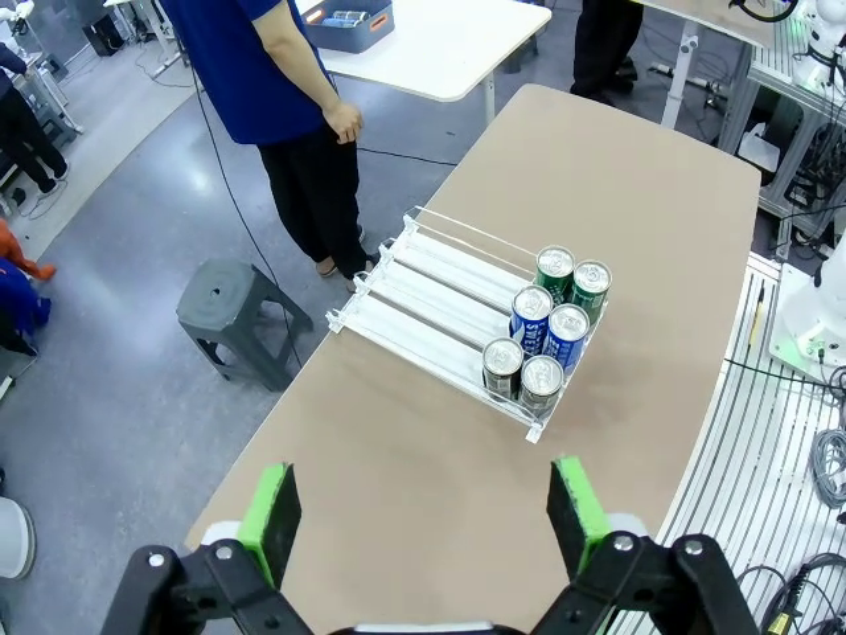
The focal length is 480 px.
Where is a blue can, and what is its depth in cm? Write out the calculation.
Position in the image: (533, 304)
Opposite edges: (511, 315), (547, 323)
Size in the image = sqrt((547 - 511)^2 + (323 - 315)^2) = 37 px
True size: about 4.7 cm
Depth = focal length * true size / size in the image = 480 * 4.7 / 37 = 61.0 cm
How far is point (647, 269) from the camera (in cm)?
75.4
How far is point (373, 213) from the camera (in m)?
2.024
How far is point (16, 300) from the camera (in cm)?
177.9
